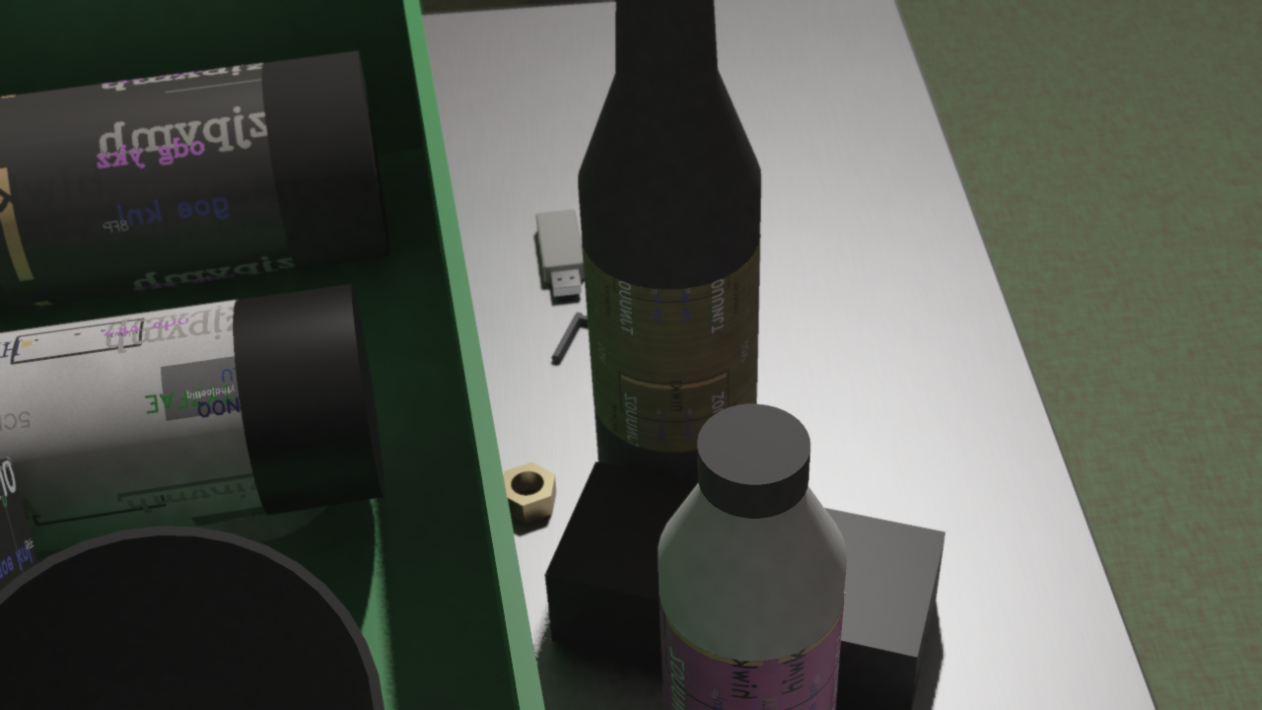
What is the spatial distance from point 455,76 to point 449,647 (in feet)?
1.193

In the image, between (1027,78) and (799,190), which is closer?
(799,190)

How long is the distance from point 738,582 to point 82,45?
0.432 m

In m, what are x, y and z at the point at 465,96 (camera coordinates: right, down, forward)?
(-0.082, -0.129, 0.825)

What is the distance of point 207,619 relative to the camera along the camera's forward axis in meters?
0.499

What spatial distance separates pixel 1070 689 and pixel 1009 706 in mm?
22

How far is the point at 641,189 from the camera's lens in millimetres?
512

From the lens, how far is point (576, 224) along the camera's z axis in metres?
0.730

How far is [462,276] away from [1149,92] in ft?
5.281

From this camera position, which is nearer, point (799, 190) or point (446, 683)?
point (446, 683)

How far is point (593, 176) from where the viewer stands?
0.524m

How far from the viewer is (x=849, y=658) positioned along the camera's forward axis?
529mm

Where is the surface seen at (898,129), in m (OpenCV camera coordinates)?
(0.128, -0.108, 0.790)

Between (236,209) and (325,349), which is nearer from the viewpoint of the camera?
(325,349)

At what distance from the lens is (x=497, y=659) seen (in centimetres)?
56.4

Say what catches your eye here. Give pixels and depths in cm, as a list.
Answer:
- plug (561, 250): 71.6 cm
- bottle (751, 574): 44.2 cm

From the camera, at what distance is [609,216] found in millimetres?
521

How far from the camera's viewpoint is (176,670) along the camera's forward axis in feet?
1.643
